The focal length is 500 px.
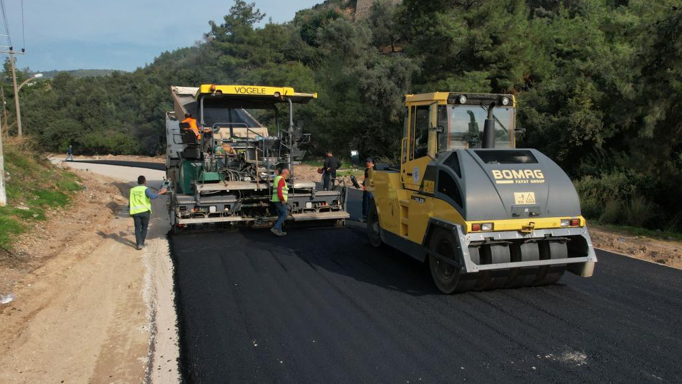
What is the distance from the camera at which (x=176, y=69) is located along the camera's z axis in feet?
233

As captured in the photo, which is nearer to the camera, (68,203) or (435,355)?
(435,355)

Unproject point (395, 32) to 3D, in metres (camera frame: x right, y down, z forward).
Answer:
(5.31, -15.49, 49.52)

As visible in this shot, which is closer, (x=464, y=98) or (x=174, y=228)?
(x=464, y=98)

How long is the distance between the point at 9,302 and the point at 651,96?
12.0 m

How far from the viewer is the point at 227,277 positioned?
742 centimetres

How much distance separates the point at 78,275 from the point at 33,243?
2.40 metres

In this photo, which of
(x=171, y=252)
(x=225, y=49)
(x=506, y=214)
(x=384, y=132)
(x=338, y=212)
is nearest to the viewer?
(x=506, y=214)

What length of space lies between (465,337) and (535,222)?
1820 millimetres

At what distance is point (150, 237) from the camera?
35.2 ft

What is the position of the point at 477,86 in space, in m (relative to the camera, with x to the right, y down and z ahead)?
(6.05, -4.67, 22.35)

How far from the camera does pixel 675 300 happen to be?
612 centimetres

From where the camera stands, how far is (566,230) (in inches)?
242

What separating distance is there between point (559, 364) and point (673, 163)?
993 cm

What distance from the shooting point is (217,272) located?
7.69 meters

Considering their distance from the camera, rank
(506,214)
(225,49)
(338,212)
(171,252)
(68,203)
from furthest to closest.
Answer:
(225,49) → (68,203) → (338,212) → (171,252) → (506,214)

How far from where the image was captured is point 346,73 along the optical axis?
31739 mm

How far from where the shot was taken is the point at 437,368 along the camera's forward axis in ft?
14.6

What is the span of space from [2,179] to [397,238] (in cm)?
896

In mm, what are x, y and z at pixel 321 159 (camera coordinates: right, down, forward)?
(-1370, -2309, 35685)

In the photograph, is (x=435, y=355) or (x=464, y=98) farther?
(x=464, y=98)

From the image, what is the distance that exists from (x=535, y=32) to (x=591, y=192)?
12.7 m

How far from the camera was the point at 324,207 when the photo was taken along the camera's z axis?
11.3 metres
